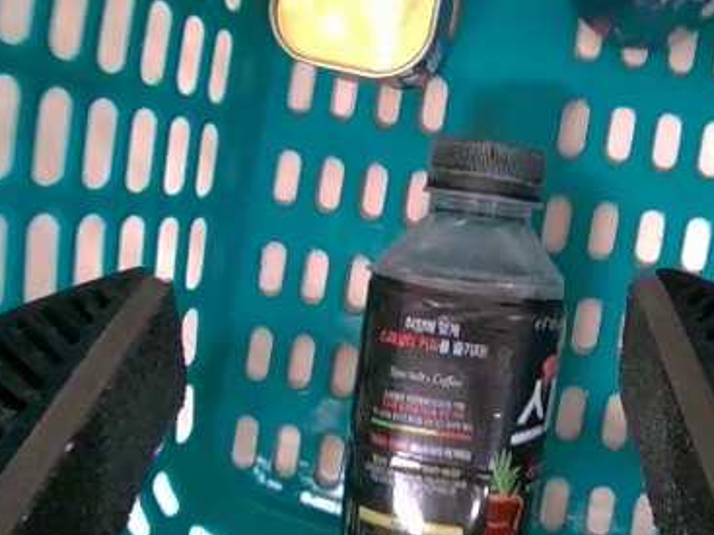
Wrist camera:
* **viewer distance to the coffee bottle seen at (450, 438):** 234 millimetres
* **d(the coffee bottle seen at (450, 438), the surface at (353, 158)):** 123 millimetres
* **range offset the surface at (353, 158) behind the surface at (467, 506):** 70 millimetres
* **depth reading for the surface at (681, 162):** 279 millimetres
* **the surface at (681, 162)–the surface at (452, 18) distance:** 105 millimetres
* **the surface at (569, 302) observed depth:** 293 millimetres
